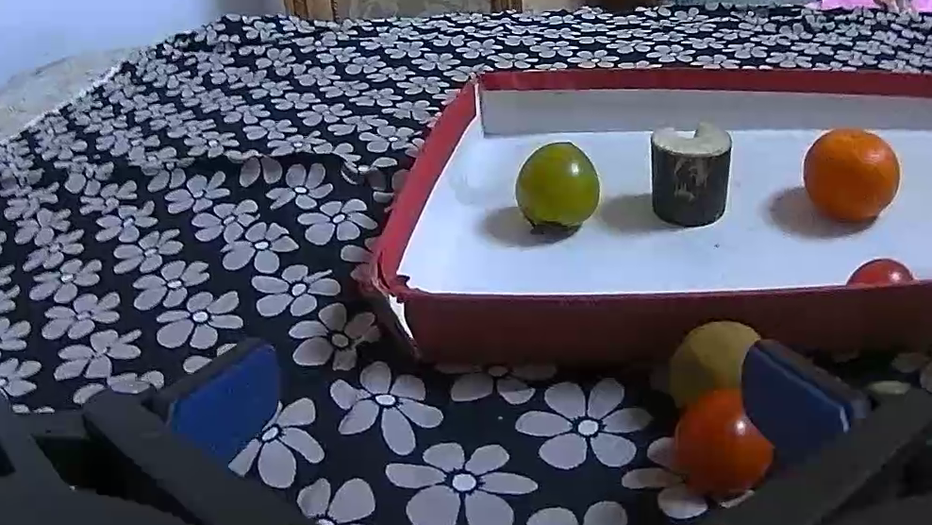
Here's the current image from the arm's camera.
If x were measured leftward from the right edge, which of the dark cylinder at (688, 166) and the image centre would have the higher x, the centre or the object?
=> the centre
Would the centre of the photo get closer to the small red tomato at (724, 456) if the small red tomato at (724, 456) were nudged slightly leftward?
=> yes
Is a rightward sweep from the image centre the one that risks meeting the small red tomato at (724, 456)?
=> yes
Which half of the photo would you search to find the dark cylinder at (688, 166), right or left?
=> right
